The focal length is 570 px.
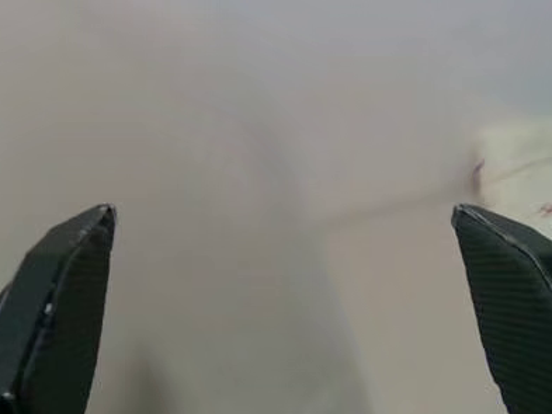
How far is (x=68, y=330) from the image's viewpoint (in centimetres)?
8.1

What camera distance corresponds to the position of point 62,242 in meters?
0.092

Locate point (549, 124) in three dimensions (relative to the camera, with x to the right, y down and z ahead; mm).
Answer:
(441, -136, 940)

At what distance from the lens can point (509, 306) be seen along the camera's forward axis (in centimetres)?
9.8

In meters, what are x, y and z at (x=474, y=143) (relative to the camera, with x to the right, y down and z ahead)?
(0.324, -0.106, 0.953)

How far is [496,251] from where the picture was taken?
0.101 metres

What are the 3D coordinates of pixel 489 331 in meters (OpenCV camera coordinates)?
(0.038, 0.022, 0.107)

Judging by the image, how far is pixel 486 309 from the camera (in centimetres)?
10.8

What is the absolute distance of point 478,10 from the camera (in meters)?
0.862

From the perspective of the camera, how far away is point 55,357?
0.077m

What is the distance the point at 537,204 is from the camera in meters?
0.830

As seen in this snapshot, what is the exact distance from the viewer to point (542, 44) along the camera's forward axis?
886mm
